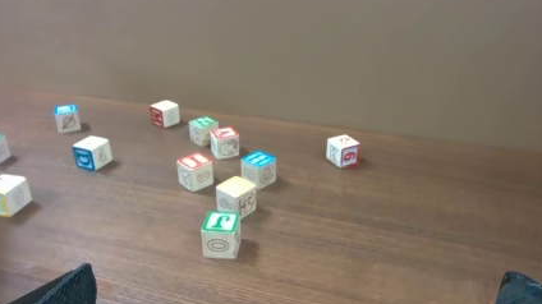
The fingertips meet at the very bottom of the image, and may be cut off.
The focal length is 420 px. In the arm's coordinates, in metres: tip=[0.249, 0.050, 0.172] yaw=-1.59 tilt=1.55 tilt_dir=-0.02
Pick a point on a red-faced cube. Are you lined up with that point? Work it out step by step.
Red-faced cube: at (341, 146)
Going straight down, the gripper lands: below the image
Offset right in the image ≈ 0.059 m
Offset up in the image ≈ 0.392 m
Image right, in the arm's axes = (cos(yaw), sin(yaw)) = (cos(-1.59), sin(-1.59)) = (-0.019, -1.000)
Image up, in the arm's axes = (-sin(yaw), cos(yaw)) = (1.000, -0.019)
Move = offset right × image right + offset up × image up = 0.059 × (-0.019, -1.000) + 0.392 × (1.000, -0.019) = (0.391, -0.066) m
New position = tip + move = (0.249, 0.050) + (0.391, -0.066) = (0.640, -0.016) m
Length of the move = √(0.391² + (-0.066)²) = 0.397 m
Lined up (within 0.02 m)? 0.397 ≥ 0.02, so no
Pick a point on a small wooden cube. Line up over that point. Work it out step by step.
Small wooden cube: at (7, 197)
Going straight down, the gripper lands: below the image
Offset right in the image ≈ -0.279 m
Offset up in the image ≈ 0.267 m
Image right, in the arm's axes = (cos(yaw), sin(yaw)) = (cos(-1.59), sin(-1.59)) = (-0.019, -1.000)
Image up, in the arm's axes = (-sin(yaw), cos(yaw)) = (1.000, -0.019)
Move = offset right × image right + offset up × image up = -0.279 × (-0.019, -1.000) + 0.267 × (1.000, -0.019) = (0.272, 0.274) m
New position = tip + move = (0.249, 0.050) + (0.272, 0.274) = (0.521, 0.324) m
Length of the move = √(0.272² + 0.274²) = 0.386 m
Lined up before the move (within 0.02 m)? 0.386 ≥ 0.02, so no
